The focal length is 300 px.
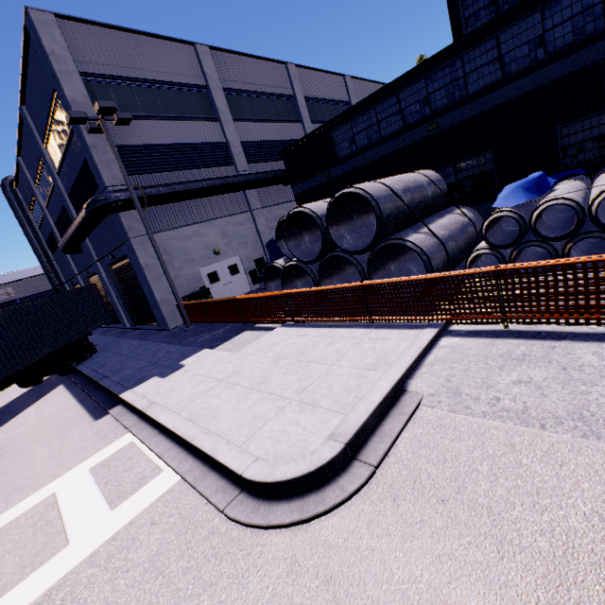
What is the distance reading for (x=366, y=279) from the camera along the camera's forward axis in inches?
385

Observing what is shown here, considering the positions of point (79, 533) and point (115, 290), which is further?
point (115, 290)

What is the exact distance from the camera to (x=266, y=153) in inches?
855

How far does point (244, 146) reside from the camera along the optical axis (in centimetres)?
2044

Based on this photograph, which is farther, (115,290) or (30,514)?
(115,290)

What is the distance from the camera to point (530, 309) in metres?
5.52

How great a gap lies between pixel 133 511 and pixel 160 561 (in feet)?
3.98

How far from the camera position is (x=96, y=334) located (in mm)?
24766

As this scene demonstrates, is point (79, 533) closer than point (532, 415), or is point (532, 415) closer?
point (532, 415)

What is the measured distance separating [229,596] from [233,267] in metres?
17.7

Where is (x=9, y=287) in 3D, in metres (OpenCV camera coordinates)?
(-44.64, -2.24, 46.16)

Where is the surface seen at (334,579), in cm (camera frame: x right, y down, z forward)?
(30, 261, 284)

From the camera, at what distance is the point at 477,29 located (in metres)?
10.9

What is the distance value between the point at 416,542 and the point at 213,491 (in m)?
2.76

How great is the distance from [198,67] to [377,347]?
20843 millimetres

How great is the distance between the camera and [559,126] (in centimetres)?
1061

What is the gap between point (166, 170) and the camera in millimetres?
16734

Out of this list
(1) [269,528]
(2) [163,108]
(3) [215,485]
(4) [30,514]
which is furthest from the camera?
(2) [163,108]

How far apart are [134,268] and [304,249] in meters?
10.7

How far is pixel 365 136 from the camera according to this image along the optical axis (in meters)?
15.3

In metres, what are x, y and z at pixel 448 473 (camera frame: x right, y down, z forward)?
(1.70, 1.98, 3.52)

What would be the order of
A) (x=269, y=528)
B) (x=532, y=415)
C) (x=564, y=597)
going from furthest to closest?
(x=532, y=415)
(x=269, y=528)
(x=564, y=597)

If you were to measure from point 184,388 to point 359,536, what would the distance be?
5.80 m
